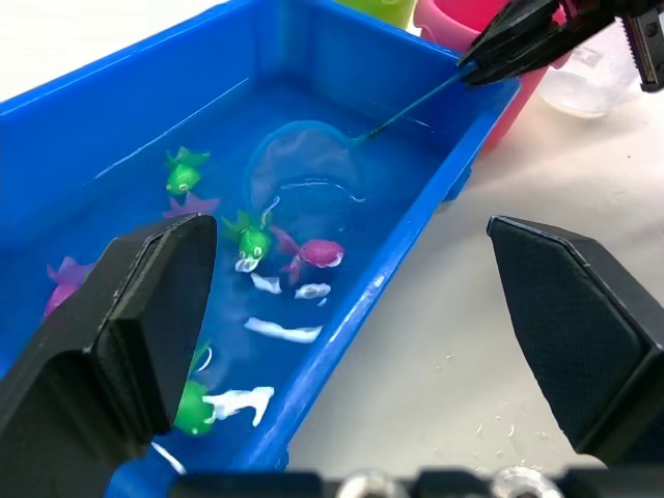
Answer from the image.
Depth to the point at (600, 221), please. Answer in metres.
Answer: 0.310 m.
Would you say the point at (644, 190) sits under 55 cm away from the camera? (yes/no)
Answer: Yes.
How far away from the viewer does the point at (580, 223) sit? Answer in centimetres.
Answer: 30.6 cm.
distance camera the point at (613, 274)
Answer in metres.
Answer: 0.066 m.
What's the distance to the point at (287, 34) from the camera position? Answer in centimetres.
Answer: 30.3 cm.
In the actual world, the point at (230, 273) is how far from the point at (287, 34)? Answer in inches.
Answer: 7.5 in.
